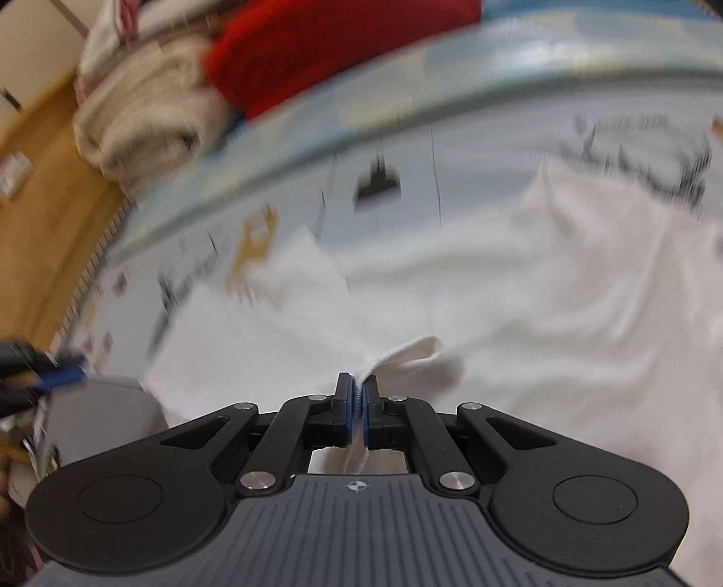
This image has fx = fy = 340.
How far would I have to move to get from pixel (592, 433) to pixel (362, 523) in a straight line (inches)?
6.9 in.

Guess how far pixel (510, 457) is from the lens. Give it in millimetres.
62 mm.

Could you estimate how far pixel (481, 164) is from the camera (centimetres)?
30.3 cm.

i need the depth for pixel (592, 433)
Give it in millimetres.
153 mm.

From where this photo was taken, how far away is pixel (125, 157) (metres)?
0.762 m.

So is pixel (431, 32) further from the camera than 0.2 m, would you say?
Yes.

